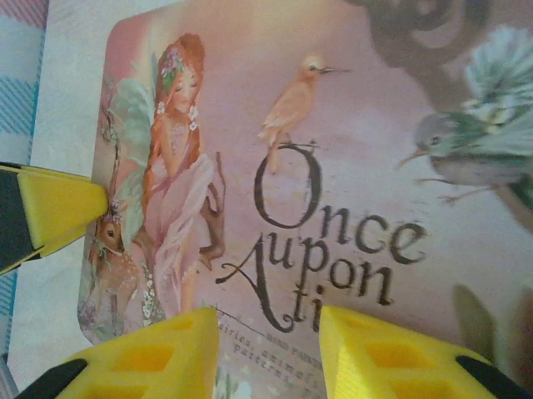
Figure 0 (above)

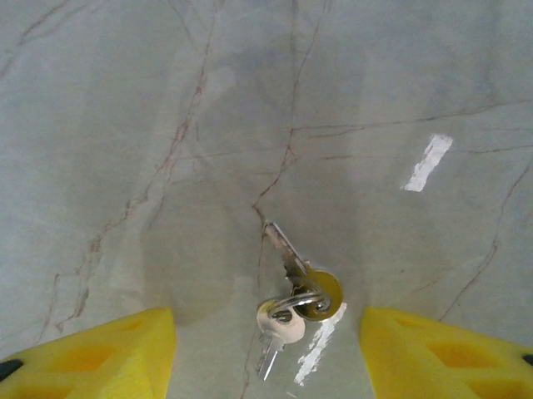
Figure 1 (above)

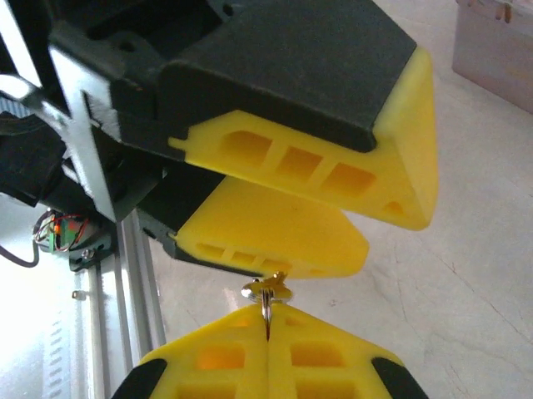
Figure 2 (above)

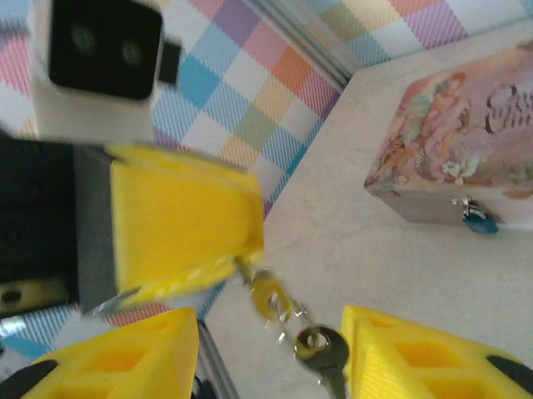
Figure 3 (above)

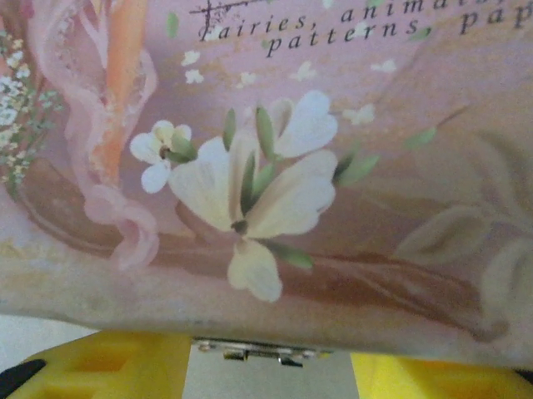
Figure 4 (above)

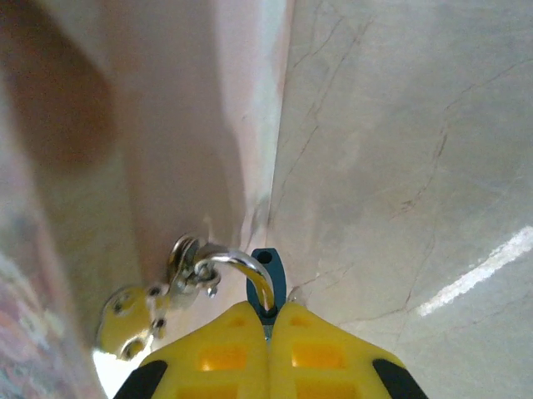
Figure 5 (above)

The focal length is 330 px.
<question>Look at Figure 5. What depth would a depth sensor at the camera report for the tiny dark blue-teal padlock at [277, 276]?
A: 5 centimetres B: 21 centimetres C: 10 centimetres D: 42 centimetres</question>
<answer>C</answer>
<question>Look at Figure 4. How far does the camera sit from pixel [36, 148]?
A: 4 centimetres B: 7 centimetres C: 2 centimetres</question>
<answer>B</answer>
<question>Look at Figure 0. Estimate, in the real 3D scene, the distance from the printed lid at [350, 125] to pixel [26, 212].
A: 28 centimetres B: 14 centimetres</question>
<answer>B</answer>
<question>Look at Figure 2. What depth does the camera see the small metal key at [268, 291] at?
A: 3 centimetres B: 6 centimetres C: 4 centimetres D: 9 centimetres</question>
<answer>D</answer>
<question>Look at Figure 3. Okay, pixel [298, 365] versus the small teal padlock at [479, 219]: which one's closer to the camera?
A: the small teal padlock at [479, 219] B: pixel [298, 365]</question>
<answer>A</answer>
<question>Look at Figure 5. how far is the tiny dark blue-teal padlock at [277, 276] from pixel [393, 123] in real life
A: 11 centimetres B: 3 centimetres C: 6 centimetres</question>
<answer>C</answer>
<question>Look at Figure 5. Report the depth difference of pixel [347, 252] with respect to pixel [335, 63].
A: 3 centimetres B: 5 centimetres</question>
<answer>A</answer>
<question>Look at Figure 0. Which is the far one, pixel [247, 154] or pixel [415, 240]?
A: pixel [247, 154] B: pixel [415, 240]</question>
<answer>A</answer>
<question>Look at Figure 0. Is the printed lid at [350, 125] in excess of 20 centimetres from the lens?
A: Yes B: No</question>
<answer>B</answer>
